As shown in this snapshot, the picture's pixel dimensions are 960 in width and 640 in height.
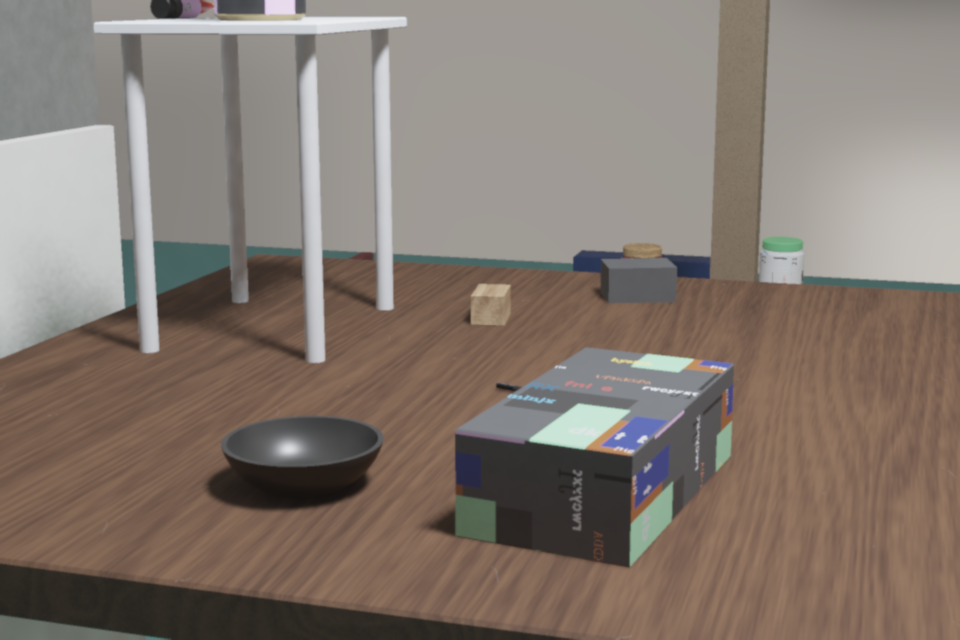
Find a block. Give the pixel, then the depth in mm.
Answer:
[638,280], 1184 mm

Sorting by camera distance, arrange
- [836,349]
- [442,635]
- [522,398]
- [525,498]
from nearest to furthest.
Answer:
[442,635] → [525,498] → [522,398] → [836,349]

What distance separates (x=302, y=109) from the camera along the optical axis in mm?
957

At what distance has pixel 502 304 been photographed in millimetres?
1103

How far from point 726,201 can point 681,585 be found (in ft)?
6.382

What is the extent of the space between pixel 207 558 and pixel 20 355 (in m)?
0.433

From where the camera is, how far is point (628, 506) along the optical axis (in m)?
0.634

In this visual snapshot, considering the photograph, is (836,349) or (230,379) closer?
(230,379)

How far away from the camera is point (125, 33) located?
0.959 metres

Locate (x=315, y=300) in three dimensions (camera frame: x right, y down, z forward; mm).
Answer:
(-118, -14, 989)

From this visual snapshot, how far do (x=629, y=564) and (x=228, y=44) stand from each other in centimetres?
66.8

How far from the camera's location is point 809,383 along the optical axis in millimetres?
943

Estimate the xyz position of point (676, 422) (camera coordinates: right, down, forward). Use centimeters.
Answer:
(9.8, 5.1, 68.7)

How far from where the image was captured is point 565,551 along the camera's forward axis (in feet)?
2.143

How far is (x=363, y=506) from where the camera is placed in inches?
28.30

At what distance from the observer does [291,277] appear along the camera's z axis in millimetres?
1299

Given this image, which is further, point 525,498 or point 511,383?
point 511,383

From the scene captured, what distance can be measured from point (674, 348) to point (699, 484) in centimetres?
30.7

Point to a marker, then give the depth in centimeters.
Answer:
[179,8], 106.1 centimeters
